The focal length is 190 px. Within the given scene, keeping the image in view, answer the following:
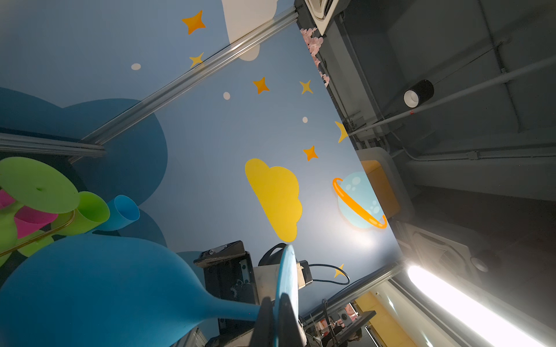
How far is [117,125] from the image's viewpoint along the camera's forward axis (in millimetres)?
683

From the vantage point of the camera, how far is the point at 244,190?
30.29 inches

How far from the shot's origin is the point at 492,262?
165.7 centimetres

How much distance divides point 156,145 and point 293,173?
1.723 ft

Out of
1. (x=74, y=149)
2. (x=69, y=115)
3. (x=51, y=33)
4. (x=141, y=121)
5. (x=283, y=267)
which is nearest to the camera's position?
(x=283, y=267)

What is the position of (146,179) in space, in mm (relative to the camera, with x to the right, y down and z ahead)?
(-484, -33, 738)

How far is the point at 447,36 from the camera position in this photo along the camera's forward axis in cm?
192.8

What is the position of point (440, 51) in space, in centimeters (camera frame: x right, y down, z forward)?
(173.7, -135.3, 204.8)

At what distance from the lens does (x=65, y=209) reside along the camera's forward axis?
236 millimetres

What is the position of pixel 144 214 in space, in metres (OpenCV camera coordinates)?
(-0.502, 0.095, 0.757)

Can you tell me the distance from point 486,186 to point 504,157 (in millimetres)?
259

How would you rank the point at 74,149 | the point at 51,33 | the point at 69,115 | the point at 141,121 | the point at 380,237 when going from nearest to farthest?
the point at 51,33
the point at 69,115
the point at 74,149
the point at 141,121
the point at 380,237

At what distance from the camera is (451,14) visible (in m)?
1.819

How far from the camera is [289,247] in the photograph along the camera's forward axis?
0.125 meters

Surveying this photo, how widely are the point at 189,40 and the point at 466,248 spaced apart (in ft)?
8.481

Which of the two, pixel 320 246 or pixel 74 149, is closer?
pixel 74 149

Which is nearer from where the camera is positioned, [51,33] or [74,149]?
[51,33]

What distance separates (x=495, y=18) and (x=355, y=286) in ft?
7.697

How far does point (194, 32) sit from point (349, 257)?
91.9cm

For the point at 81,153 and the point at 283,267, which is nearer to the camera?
the point at 283,267

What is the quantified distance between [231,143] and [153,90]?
0.986 feet

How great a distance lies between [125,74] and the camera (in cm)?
53.5

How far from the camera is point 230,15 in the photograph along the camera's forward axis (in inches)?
21.40
